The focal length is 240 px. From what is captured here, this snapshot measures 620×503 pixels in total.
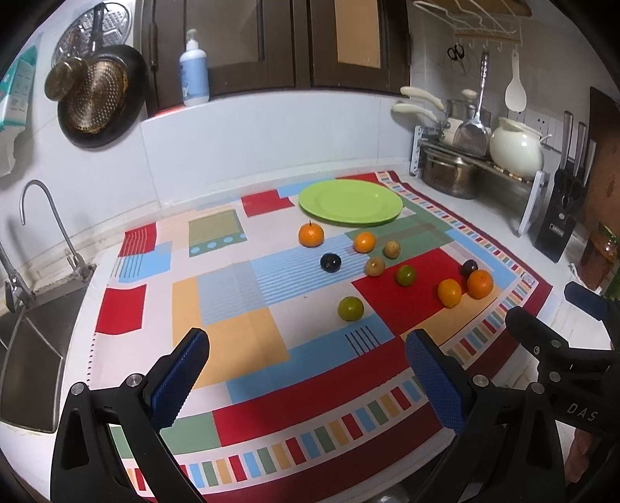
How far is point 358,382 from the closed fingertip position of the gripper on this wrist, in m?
0.117

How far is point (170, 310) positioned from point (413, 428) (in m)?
0.312

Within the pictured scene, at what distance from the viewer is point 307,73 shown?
459 millimetres

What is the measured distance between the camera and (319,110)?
475 millimetres

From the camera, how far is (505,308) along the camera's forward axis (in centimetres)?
25.0

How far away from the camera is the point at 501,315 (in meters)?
0.242

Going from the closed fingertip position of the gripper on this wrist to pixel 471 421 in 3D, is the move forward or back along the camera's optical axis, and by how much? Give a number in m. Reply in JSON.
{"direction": "back", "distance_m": 0.086}

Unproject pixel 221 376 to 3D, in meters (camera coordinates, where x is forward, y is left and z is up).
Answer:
(0.209, 0.087, -0.115)

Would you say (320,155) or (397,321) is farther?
(320,155)

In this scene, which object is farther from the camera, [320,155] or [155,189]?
[320,155]

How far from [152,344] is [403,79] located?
0.894 m

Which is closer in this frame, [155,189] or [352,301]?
[352,301]

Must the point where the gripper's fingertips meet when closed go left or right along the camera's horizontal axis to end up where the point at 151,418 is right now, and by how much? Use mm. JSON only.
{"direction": "left", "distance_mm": 49}

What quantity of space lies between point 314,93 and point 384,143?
256mm

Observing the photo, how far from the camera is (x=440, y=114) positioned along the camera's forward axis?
56.6cm

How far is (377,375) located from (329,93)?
0.567m

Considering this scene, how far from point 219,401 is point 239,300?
0.134 meters

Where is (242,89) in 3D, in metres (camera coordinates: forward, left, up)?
(0.431, 0.151, 0.402)

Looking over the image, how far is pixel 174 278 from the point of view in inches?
12.89

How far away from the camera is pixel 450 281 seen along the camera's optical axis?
10.35 inches

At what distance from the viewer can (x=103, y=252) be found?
0.403m

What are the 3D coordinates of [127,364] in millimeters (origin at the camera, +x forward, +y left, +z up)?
(205, 216, -122)

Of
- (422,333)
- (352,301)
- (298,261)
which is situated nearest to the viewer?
(422,333)

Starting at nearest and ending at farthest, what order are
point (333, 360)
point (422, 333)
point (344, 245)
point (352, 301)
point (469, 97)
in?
point (422, 333) < point (333, 360) < point (352, 301) < point (344, 245) < point (469, 97)

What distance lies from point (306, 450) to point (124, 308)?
307 mm

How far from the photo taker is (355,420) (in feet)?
0.566

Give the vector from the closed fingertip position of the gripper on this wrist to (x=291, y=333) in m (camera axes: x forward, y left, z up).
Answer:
(0.121, 0.017, -0.043)
